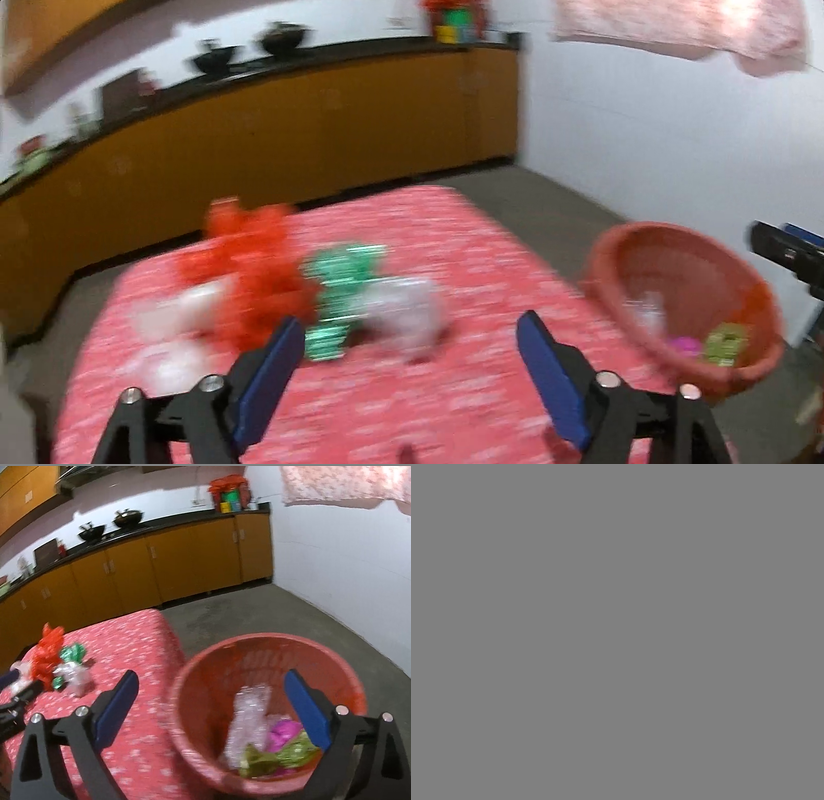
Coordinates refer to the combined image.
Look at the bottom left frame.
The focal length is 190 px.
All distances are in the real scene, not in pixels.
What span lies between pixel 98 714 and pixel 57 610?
6.516ft

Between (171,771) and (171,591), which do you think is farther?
(171,591)

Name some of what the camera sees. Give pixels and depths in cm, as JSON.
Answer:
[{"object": "basket", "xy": [201, 697], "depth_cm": 31.2}]

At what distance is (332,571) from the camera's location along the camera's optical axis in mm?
1006

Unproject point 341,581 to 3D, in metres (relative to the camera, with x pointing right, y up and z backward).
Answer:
(0.894, 0.327, -0.952)

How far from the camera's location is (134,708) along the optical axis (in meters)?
0.24

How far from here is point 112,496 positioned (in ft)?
4.79

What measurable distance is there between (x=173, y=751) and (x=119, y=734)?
76 millimetres

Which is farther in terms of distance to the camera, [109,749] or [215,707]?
[215,707]

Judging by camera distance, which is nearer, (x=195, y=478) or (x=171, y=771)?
(x=171, y=771)

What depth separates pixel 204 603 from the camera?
172.6 centimetres

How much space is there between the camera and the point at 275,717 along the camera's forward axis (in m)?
0.38

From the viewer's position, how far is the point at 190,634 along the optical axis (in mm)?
1322

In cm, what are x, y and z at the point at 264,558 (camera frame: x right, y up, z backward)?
(57.9, 73.1, -168.2)

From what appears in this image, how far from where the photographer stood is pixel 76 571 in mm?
1324

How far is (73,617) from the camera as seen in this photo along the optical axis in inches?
59.72

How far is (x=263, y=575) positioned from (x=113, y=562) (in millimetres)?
1446

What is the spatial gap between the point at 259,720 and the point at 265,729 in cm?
1.8
